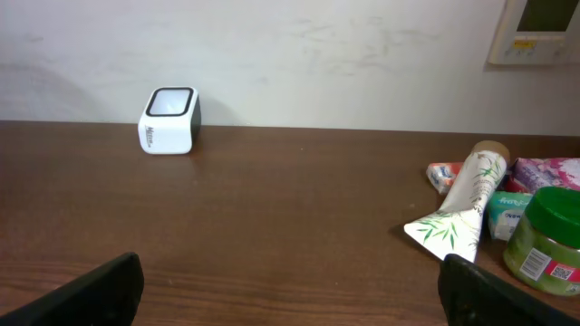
how far away is the green-lidded jar seen at 546,240 from the camera in this shot
Answer: Approx. 26.1 centimeters.
Range to the white barcode scanner seen at 169,121?
Answer: Approx. 50.4 centimeters.
the camera and the surface at 226,244 less than 80 centimeters apart? Yes or no?
Answer: Yes.
